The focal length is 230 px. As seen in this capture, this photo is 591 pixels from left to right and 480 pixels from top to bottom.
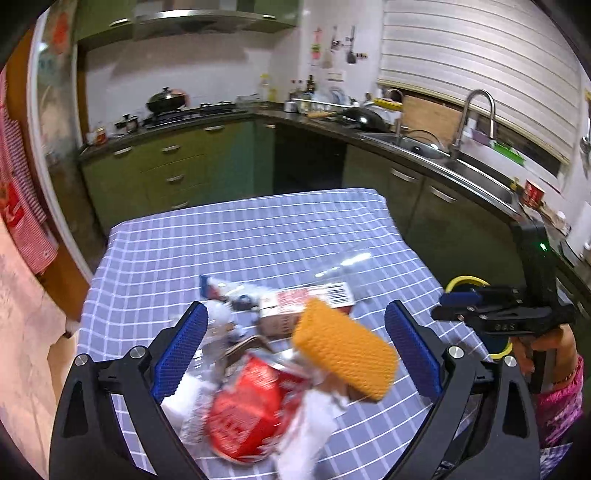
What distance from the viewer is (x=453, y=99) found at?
88.8cm

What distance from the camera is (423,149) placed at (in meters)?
1.006

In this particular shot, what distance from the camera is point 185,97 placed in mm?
1223

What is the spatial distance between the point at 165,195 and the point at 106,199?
43.3 cm

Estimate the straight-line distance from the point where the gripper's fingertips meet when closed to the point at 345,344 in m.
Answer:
0.103

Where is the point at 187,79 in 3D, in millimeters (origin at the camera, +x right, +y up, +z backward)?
(-882, 1360, -1373)

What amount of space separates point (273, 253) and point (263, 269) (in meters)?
0.041

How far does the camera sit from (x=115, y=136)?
39.82 inches

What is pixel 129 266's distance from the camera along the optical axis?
0.337 metres

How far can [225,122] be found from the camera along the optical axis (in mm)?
1365

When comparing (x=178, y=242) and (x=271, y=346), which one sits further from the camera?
(x=178, y=242)

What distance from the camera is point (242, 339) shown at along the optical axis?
0.878 feet

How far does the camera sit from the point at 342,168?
1.049 meters

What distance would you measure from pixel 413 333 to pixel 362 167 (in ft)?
3.243

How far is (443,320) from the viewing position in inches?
8.02

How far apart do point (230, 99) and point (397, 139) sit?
1512mm

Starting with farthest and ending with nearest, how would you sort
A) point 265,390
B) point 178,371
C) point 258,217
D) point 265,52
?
point 265,52 > point 258,217 > point 265,390 > point 178,371

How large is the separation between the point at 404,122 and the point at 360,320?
1314mm

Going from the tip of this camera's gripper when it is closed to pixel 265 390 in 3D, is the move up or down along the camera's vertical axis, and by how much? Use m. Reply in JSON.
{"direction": "down", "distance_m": 0.084}

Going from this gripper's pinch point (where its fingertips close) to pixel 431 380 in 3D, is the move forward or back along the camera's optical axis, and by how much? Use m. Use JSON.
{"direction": "back", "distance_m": 0.073}

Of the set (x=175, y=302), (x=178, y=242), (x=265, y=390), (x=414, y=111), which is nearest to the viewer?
(x=265, y=390)

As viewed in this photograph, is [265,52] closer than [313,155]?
No

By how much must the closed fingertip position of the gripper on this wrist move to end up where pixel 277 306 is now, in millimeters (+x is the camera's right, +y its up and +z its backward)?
(-18, -37, -122)

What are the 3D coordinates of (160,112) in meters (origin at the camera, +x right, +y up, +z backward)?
(-0.943, 0.932, -1.215)

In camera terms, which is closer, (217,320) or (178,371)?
(178,371)

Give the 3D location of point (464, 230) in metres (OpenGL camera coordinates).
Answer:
(0.629, 0.049, -0.662)

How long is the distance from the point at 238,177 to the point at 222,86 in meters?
0.906
